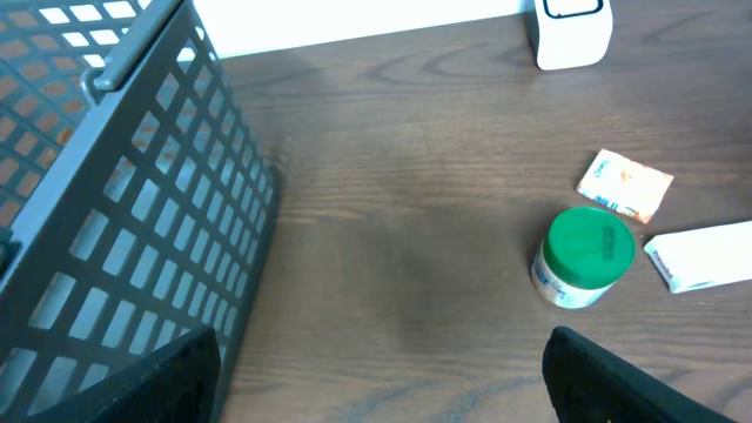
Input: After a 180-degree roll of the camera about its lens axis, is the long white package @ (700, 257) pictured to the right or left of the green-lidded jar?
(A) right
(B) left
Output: B
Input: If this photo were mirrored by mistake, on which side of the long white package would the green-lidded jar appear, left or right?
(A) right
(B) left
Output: A
